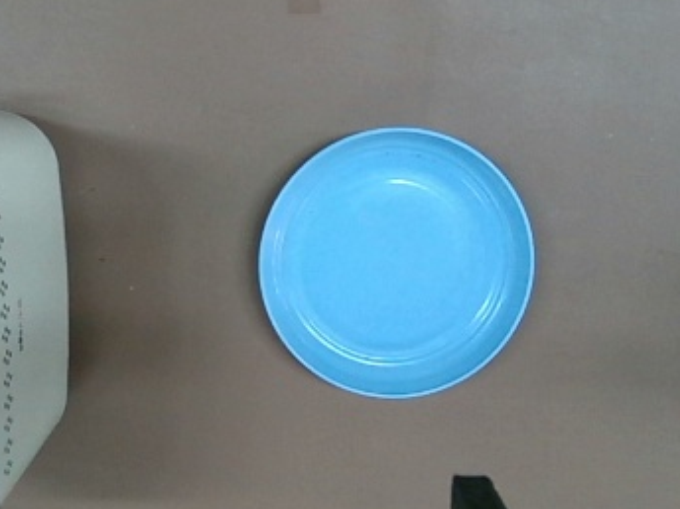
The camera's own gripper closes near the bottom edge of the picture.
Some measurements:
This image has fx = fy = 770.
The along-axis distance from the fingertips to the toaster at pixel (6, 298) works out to 26.3cm.
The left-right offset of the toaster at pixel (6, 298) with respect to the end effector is 14.2cm to the left.
